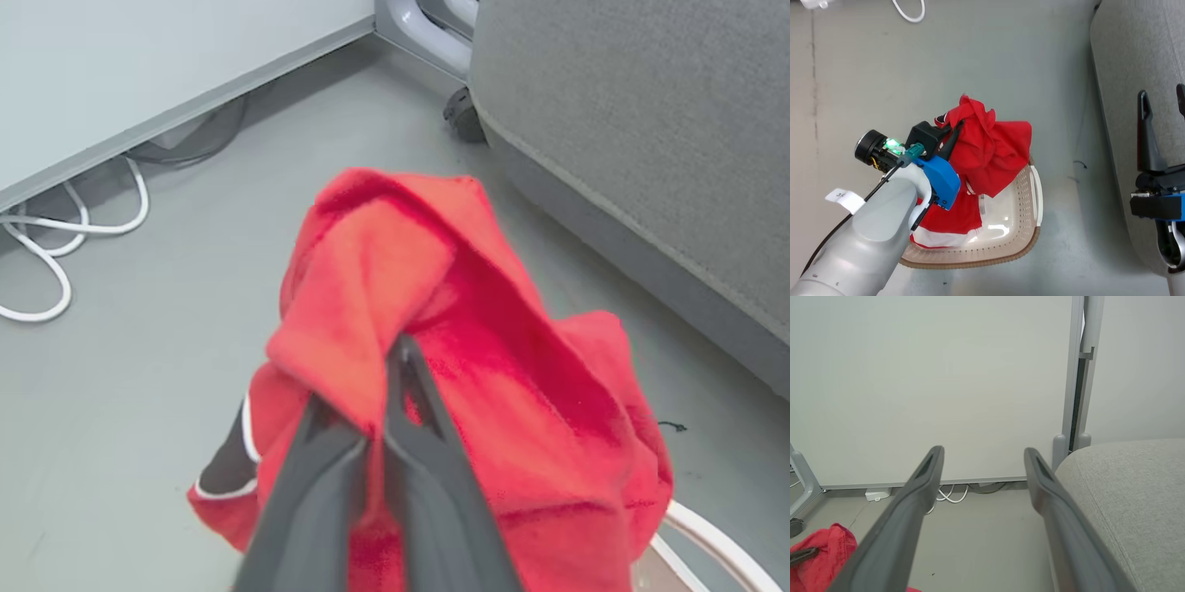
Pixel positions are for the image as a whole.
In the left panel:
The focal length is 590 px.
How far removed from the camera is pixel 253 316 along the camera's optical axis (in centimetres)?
53.5

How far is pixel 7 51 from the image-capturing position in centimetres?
45.4

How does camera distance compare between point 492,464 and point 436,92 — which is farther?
point 436,92

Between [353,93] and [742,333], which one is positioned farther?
[353,93]

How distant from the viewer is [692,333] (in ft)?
1.682

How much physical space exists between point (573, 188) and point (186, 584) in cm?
41.3

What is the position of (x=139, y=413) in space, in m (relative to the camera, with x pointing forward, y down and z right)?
(0.478, 0.099, -0.213)

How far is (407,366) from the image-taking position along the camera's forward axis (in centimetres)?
9.2

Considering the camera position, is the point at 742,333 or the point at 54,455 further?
the point at 54,455

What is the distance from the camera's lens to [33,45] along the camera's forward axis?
0.465 m

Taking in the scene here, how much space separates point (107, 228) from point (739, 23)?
1.836ft

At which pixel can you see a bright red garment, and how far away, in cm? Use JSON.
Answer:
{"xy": [499, 426], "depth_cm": 10.1}

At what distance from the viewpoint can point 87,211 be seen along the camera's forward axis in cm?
61.0

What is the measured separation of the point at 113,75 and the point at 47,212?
0.177 meters

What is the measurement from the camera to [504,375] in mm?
107

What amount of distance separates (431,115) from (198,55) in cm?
27.3

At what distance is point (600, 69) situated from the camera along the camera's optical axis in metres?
0.390

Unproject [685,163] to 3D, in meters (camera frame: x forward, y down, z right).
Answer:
(0.372, -0.084, 0.186)
